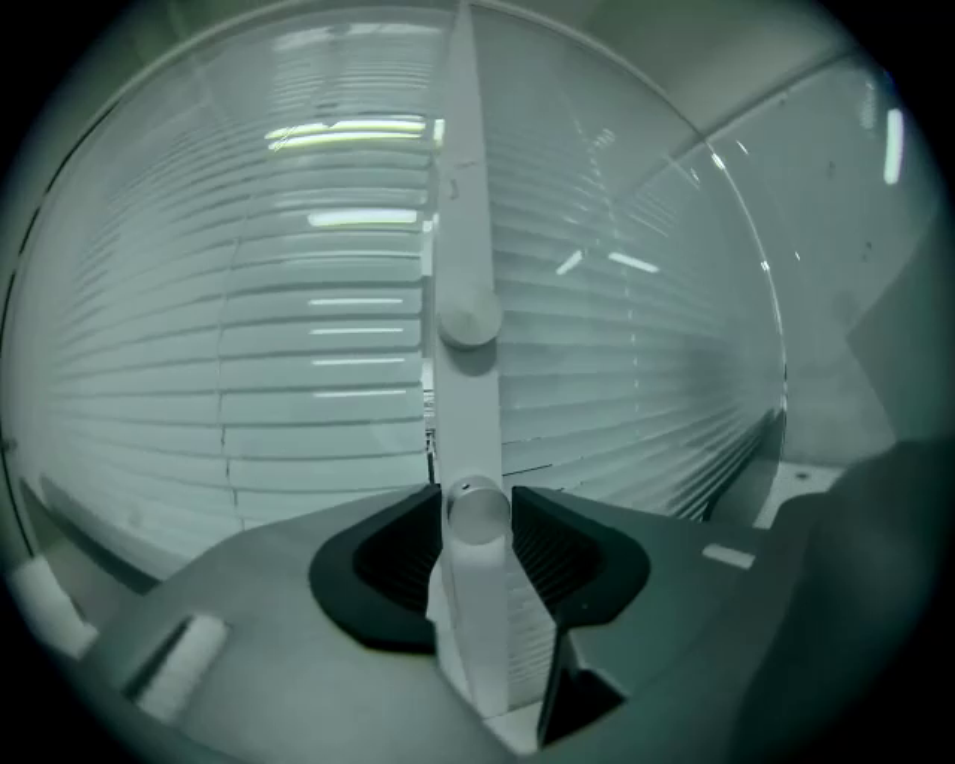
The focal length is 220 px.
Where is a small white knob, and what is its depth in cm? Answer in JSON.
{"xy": [469, 314], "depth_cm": 8.8}
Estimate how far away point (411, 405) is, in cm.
11.2
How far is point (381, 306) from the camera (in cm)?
10.9
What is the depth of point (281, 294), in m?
0.093
